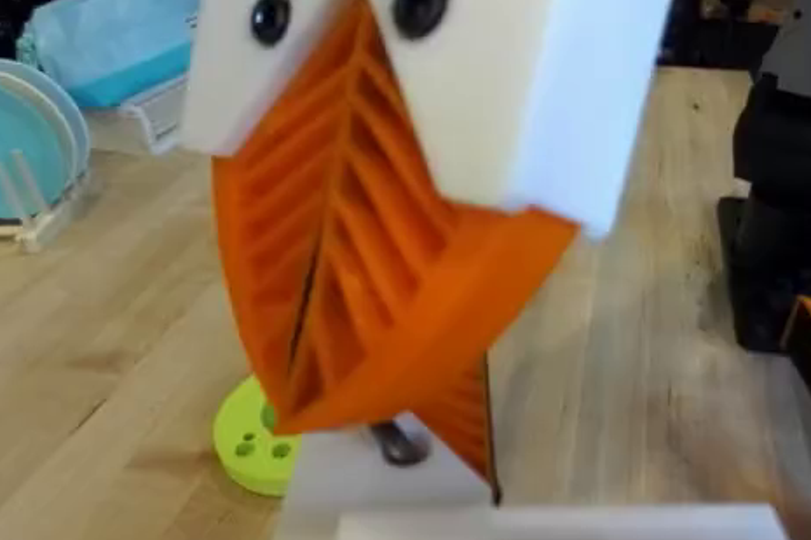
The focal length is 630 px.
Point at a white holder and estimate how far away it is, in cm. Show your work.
Pixel: (46, 218)
Endpoints: (12, 150), (16, 241)
Span in pixels = √((16 − 12)² + (241 − 150)²) = 91 px
True span ≈ 7.3 cm
Distance from the camera = focal length × true span / span in pixels = 630 × 7.3 / 91 = 50.5 cm
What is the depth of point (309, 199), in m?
0.14
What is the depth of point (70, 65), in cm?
59.3
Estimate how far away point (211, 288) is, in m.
0.48
